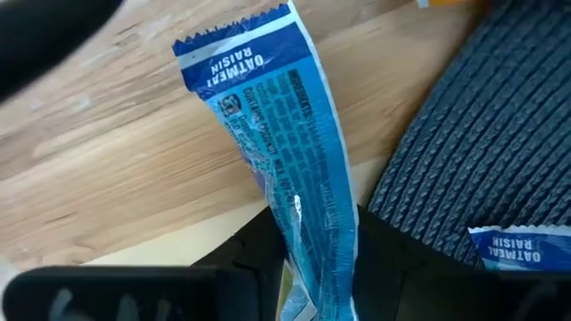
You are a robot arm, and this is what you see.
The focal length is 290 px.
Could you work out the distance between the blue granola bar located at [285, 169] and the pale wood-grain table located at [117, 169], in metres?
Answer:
0.070 metres
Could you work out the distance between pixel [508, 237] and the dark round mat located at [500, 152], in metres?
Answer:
0.030 metres
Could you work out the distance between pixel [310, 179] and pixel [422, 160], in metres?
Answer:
0.047 metres
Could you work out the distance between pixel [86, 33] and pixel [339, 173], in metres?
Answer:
0.089 metres
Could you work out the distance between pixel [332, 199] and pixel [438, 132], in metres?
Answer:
0.047 metres
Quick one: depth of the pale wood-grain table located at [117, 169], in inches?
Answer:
4.2 inches
